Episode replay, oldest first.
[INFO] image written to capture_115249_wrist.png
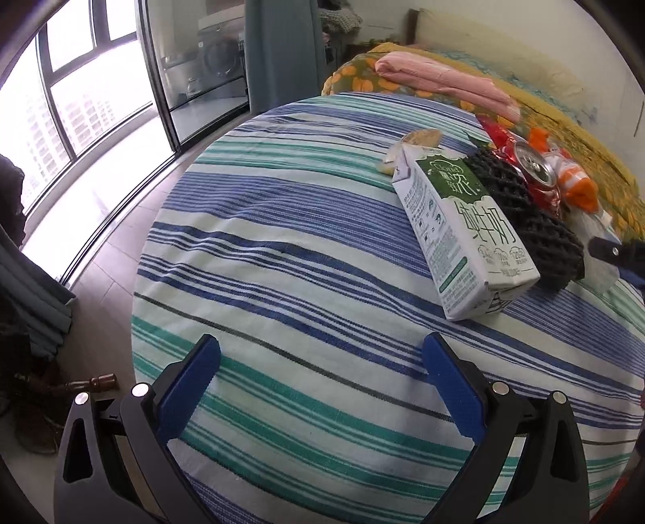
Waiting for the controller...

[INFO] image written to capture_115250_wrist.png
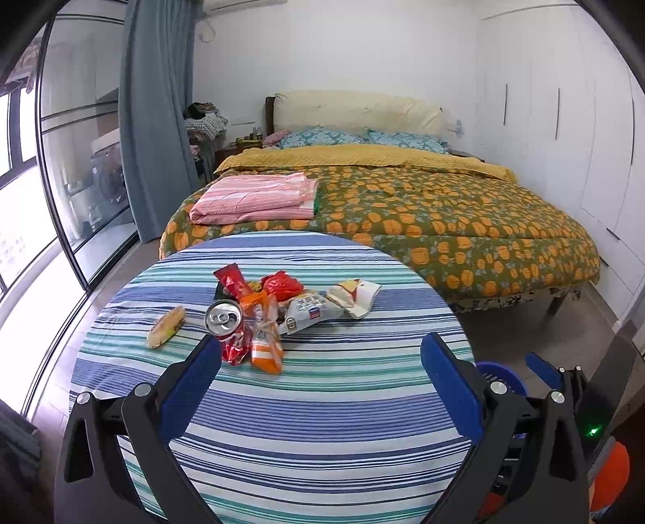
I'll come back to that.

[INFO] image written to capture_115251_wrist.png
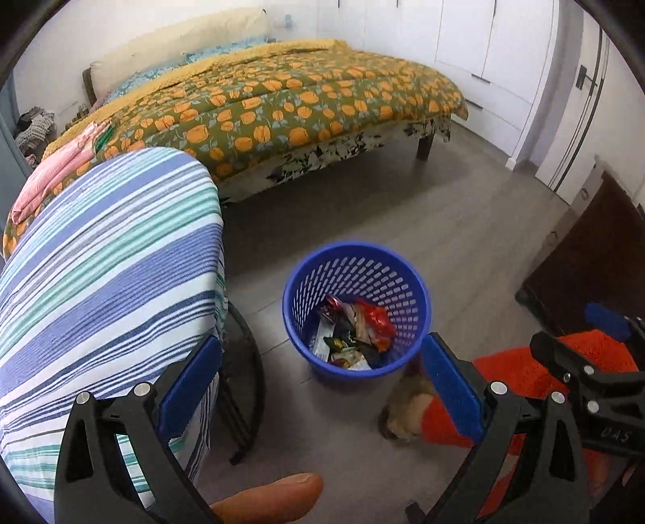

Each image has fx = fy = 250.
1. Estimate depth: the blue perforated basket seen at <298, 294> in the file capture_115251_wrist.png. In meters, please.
approximately 0.470 m
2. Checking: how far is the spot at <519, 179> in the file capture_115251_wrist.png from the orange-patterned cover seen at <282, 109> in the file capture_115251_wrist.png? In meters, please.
approximately 1.533 m
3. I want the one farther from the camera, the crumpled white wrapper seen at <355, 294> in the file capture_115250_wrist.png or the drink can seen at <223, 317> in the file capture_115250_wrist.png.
the crumpled white wrapper
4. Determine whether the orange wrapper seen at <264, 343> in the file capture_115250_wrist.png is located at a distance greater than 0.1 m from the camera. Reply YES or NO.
YES
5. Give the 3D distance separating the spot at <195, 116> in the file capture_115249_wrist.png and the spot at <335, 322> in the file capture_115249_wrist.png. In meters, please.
approximately 1.717 m
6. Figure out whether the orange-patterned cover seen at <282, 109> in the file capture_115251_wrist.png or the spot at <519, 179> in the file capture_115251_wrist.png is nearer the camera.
the orange-patterned cover seen at <282, 109> in the file capture_115251_wrist.png
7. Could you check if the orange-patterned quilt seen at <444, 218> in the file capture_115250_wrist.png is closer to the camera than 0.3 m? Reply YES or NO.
NO
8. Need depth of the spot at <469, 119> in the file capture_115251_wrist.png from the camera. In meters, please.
approximately 1.261 m
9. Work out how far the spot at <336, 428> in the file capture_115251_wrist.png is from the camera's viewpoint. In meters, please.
approximately 0.499 m
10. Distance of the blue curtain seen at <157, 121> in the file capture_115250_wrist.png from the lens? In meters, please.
approximately 1.242 m
